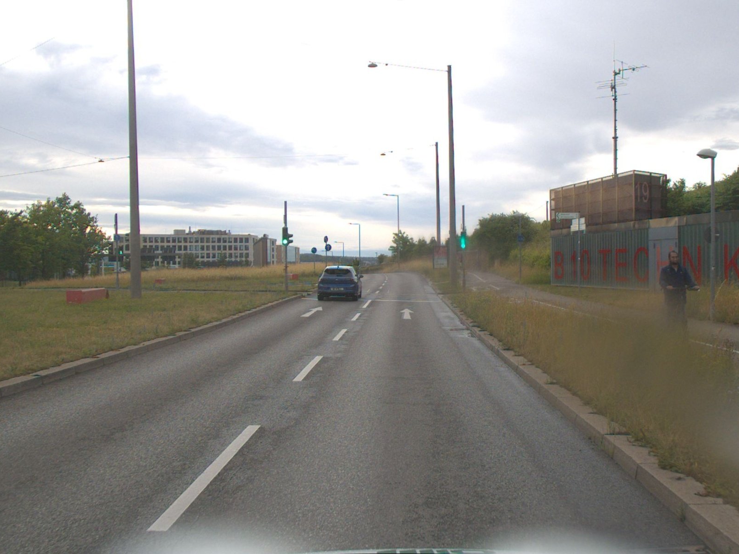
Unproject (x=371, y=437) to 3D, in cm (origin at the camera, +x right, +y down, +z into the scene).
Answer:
(2, 142, 692)

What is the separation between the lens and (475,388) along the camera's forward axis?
9784 mm

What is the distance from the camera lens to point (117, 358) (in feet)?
40.3

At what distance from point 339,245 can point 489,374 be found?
57677 millimetres

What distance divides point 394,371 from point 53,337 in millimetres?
6302

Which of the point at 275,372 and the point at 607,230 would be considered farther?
the point at 607,230

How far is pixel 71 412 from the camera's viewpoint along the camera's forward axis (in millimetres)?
7819

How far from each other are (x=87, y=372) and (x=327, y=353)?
4107 mm

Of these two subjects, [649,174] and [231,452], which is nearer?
[231,452]

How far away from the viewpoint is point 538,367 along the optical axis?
35.8 feet

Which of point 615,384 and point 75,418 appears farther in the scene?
point 615,384

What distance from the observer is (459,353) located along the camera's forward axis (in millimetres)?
13825

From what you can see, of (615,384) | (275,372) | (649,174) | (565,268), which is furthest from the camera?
(565,268)

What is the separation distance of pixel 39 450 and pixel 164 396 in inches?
101

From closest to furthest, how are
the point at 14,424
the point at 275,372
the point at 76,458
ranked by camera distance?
the point at 76,458 → the point at 14,424 → the point at 275,372

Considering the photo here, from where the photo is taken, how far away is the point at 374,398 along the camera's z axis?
29.0 feet

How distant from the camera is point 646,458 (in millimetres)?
5701

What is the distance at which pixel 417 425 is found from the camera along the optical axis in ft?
24.1

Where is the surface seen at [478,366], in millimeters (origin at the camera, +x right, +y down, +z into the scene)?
(1766, 1379, 12018)

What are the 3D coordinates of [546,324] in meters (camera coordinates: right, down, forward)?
(3.37, 0.86, 14.07)

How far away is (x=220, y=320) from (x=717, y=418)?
597 inches

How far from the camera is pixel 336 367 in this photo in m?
11.6

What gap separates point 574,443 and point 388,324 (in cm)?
1376
